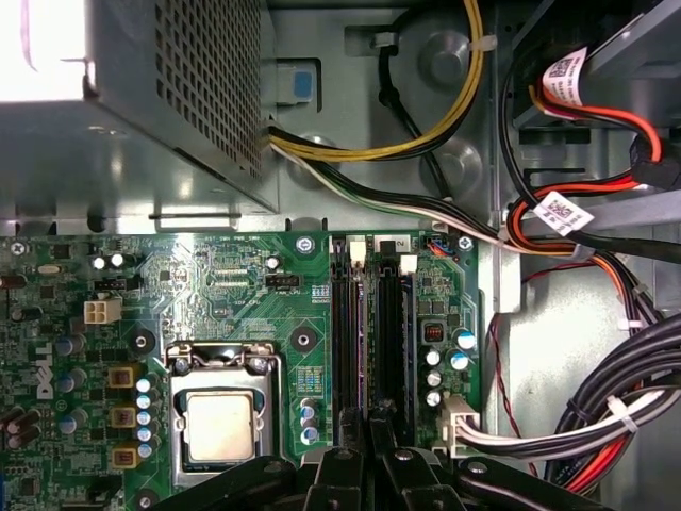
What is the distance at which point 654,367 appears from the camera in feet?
0.44

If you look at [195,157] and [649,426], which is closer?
[195,157]

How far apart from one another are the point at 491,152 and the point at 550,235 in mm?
52

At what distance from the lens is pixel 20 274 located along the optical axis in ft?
0.63

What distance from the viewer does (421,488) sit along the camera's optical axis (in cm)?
8.8

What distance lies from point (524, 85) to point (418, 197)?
6.0cm

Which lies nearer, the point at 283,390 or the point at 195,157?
the point at 195,157

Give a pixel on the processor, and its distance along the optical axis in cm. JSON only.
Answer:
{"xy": [220, 425], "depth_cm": 18.8}

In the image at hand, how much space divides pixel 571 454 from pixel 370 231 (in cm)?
11.3

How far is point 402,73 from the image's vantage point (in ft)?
0.66

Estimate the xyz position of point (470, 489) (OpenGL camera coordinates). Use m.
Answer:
(0.030, -0.052, -0.095)

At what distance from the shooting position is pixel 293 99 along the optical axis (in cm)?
20.2

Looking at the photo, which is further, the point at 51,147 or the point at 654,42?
the point at 654,42

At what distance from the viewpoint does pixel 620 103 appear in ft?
0.53

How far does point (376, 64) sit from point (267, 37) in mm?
53

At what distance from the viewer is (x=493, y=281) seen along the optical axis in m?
0.20

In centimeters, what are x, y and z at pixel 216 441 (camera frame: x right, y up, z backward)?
(-5.5, -8.1, -18.8)

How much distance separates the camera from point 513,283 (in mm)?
197
